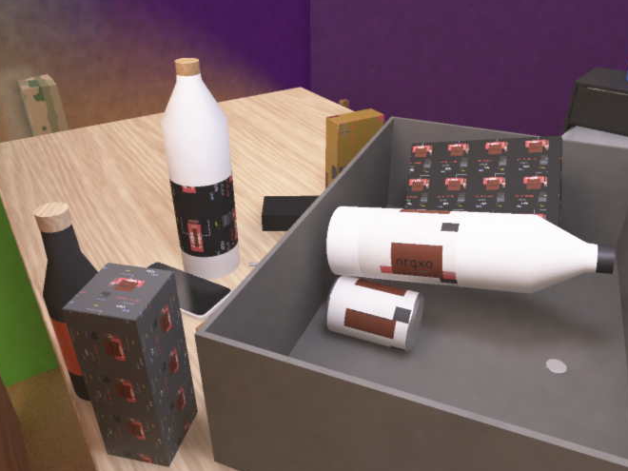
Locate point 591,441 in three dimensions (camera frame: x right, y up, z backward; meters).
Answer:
(0.289, -0.216, -0.561)

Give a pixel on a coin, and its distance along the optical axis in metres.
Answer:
(556, 366), 0.650 metres

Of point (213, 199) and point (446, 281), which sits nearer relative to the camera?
point (446, 281)

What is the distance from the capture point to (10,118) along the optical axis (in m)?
2.501

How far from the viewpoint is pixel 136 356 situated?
466 millimetres

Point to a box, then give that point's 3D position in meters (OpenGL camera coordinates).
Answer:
(284, 211), at (-0.051, 0.041, -0.927)

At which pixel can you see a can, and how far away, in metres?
(374,312), 0.648 metres

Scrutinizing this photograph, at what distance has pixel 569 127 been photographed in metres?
2.160

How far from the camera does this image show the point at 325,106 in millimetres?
1514

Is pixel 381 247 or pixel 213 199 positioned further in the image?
pixel 213 199

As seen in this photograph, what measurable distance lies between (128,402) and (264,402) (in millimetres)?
134

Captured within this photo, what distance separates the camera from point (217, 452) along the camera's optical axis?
1.763 ft

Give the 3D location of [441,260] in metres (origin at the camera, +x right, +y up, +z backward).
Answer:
(0.143, -0.028, -0.601)

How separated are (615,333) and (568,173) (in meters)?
0.272

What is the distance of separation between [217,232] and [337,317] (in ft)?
0.747

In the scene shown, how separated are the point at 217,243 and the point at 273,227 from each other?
0.161m

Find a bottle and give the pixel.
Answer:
[201, 175]

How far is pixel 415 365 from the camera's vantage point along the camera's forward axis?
0.655 meters

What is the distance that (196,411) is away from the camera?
1.958 feet

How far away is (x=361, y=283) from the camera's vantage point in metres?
0.676
